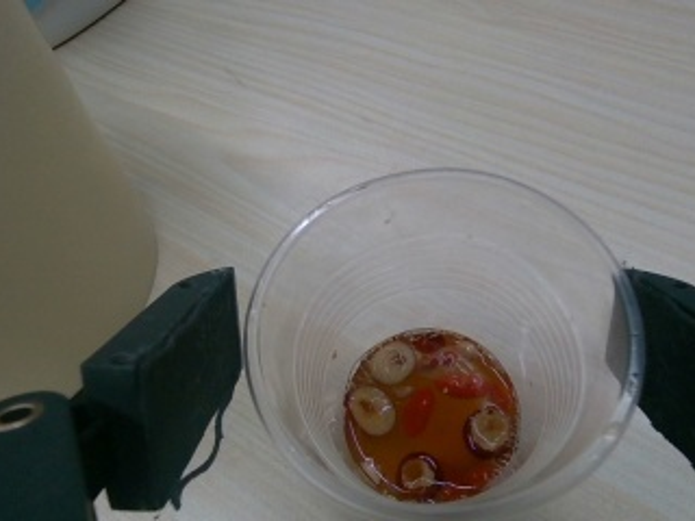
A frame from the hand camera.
I want to know how far pixel (x=220, y=367) is from the camera. Give it in cm.
8.9 cm.
What distance is there between pixel (x=250, y=31) and pixel (x=672, y=265) (cm)?
27.5 cm.
Pixel (x=90, y=246) is how far from pixel (x=220, y=367) (cm)?
10.9 cm.
Seen from the camera, which is farther off, pixel (x=250, y=31) or pixel (x=177, y=226)?
Pixel (x=250, y=31).
What is the Euclidean distance between pixel (x=413, y=339) and pixel (x=177, y=226) (cm)?
13.2 cm.
Depth estimate for pixel (x=90, y=246), please. Give it in cm.
17.1 cm.
